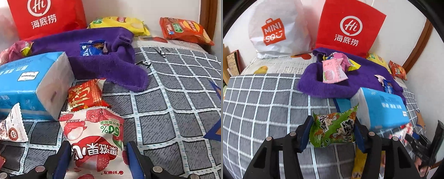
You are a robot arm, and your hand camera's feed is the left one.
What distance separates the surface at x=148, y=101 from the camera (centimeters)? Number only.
16.0
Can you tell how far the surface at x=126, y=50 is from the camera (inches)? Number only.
8.2
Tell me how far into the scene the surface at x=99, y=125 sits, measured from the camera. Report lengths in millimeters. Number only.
106
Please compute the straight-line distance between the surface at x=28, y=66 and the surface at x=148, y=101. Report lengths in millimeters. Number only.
158
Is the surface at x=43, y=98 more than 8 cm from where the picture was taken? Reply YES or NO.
YES
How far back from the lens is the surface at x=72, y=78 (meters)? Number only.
0.197
